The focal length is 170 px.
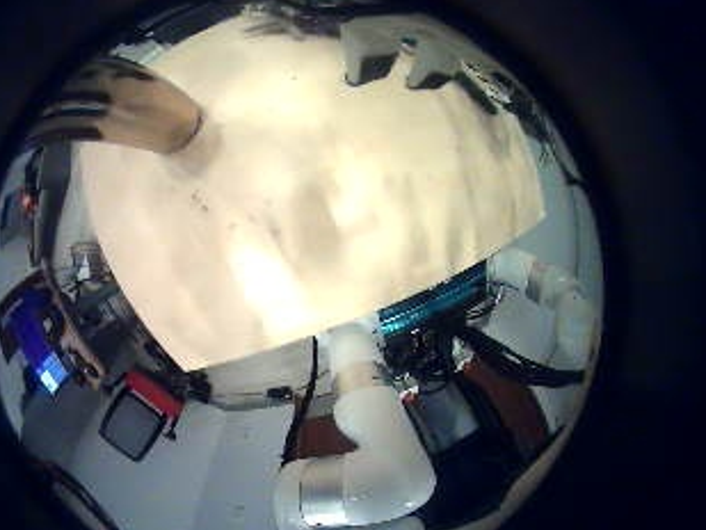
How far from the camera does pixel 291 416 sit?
1.082 m

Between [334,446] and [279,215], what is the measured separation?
153.8cm

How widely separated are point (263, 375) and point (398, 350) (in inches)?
47.71

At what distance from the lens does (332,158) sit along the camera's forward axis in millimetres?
222

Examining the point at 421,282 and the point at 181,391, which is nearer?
the point at 421,282

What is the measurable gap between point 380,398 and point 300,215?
0.263 meters

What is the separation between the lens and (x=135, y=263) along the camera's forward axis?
0.475ft

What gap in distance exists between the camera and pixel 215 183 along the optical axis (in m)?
0.179

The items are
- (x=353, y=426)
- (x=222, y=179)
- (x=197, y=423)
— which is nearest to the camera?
(x=353, y=426)

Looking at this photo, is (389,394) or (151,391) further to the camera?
(151,391)

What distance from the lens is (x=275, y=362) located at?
3.424 ft

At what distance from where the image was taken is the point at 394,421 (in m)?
0.150

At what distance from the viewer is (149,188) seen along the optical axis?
0.134m

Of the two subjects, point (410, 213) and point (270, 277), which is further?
point (410, 213)

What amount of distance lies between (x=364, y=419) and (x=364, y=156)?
1.102 ft

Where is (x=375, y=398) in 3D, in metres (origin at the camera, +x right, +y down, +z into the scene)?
(0.041, 0.160, 0.179)

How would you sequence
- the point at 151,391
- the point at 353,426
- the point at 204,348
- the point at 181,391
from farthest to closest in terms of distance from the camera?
1. the point at 181,391
2. the point at 151,391
3. the point at 204,348
4. the point at 353,426

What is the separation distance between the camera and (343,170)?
0.757 feet

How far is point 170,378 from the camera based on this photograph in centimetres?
64.7

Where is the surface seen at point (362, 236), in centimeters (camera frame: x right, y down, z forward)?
(1.4, -4.2, 26.3)

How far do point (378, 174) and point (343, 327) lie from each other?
0.878ft

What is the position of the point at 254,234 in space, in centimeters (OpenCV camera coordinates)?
(-13.5, -4.9, 21.6)

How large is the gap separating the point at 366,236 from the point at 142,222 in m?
0.379
